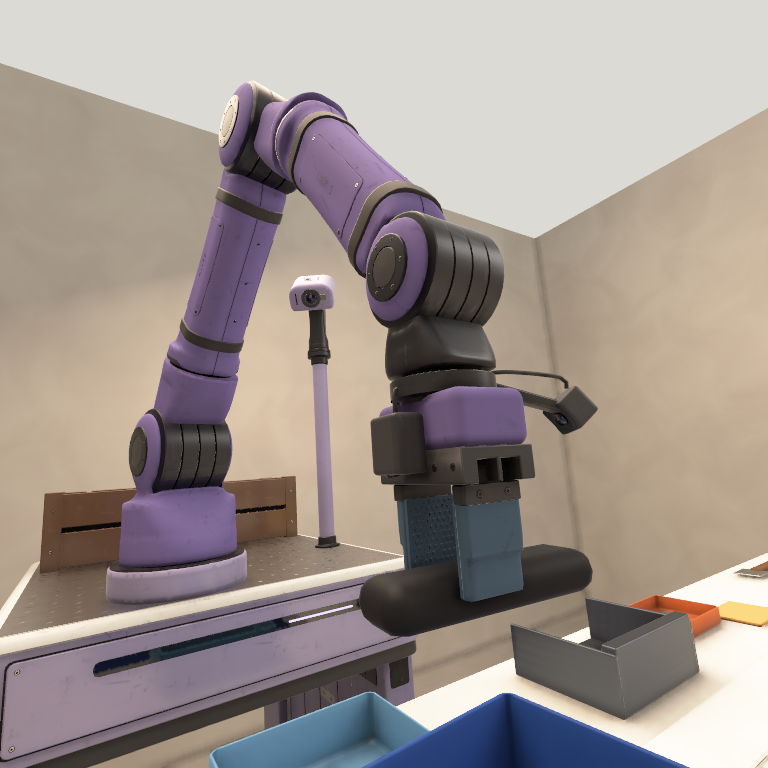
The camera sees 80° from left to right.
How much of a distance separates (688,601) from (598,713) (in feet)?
1.357

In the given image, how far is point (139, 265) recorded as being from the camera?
2.134m

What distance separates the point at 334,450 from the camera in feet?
8.181

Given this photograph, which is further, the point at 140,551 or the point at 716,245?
the point at 716,245

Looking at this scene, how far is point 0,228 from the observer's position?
187.1cm

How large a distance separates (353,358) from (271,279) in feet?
2.077

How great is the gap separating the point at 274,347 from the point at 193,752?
1.807 m

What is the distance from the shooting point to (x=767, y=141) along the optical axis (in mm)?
2569

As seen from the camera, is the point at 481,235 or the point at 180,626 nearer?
the point at 481,235

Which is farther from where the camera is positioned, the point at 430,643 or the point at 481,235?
the point at 430,643

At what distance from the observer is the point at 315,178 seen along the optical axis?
0.410 metres

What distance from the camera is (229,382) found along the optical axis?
0.667 meters

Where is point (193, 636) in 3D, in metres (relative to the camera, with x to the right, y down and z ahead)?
(-0.239, 0.316, 0.572)

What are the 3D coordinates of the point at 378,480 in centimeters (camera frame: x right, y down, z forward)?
(-3.1, 55.1, 260.7)

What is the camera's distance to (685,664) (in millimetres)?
600

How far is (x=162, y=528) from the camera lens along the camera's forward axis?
619 mm

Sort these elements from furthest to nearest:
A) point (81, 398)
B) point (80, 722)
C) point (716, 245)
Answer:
1. point (716, 245)
2. point (81, 398)
3. point (80, 722)

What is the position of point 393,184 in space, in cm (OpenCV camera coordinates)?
(0.7, -14.3, 32.6)

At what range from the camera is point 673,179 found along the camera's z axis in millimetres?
2981

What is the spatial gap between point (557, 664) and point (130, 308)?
2147 millimetres

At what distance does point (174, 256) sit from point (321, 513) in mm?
1798

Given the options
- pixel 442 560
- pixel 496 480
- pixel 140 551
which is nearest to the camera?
pixel 496 480

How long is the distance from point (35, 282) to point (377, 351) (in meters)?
1.678
